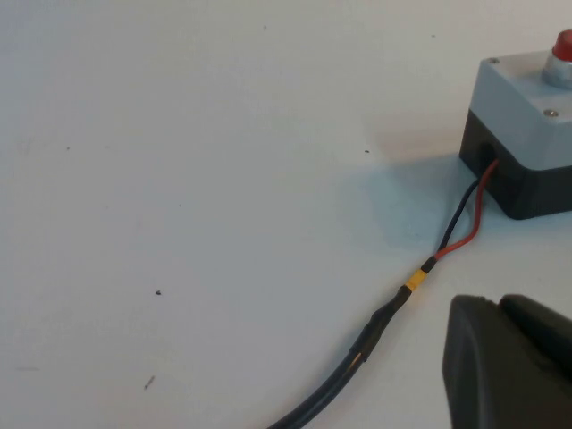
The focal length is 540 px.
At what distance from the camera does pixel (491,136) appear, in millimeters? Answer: That's 315mm.
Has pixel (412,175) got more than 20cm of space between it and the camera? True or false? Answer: true
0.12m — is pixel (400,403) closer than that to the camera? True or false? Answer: false
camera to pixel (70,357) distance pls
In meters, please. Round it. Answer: It's roughly 0.26m from the lens.
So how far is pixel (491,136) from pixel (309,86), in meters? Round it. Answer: About 0.17m.
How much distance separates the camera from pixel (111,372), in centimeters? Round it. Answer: 25cm, roughly.
